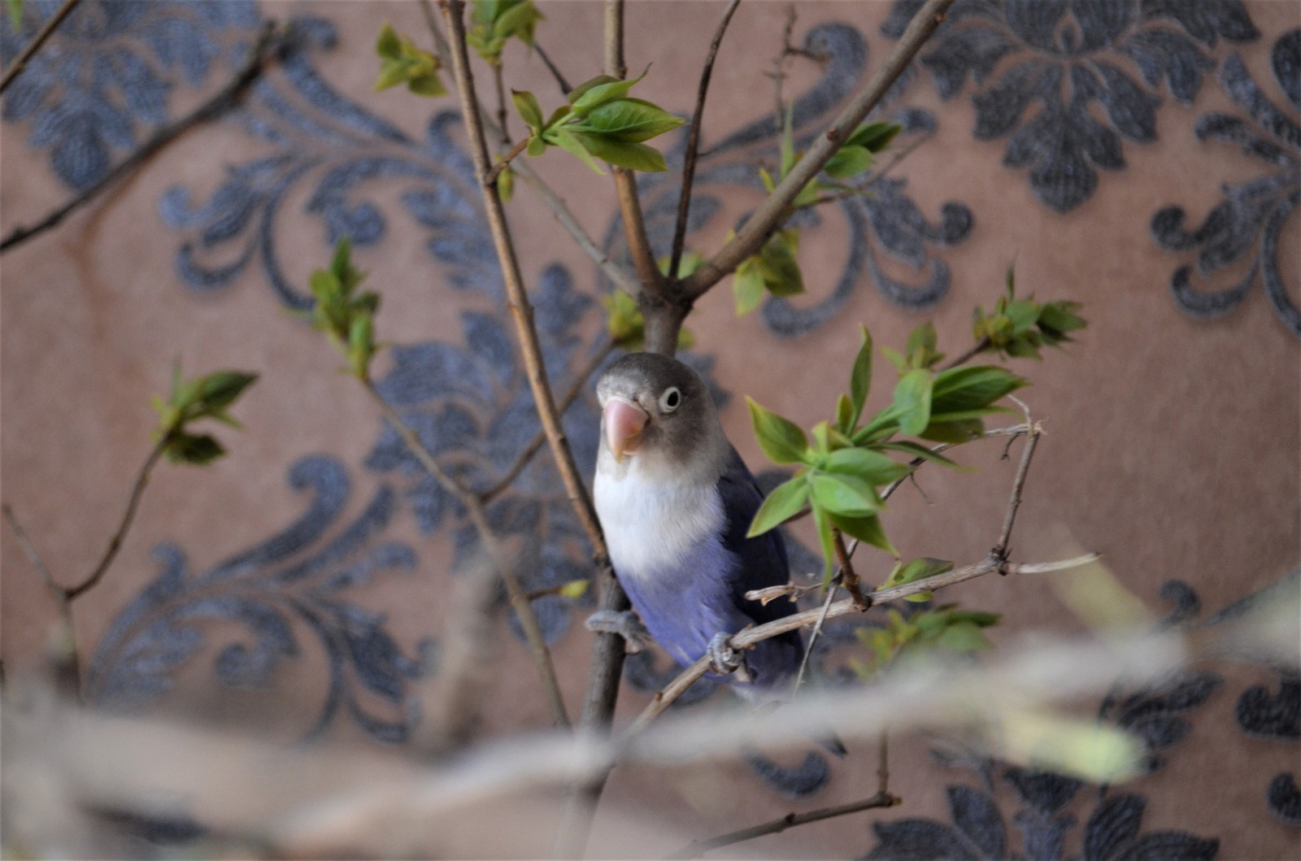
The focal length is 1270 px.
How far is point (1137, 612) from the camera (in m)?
0.63
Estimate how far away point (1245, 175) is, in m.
0.63
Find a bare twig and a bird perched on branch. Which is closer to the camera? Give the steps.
Bare twig: at (839, 611), depth ~ 33.6 cm
Bird perched on branch: at (687, 527), depth ~ 46.4 cm
Comparison: 33.6 < 46.4
Closer: bare twig
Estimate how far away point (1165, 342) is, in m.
0.63
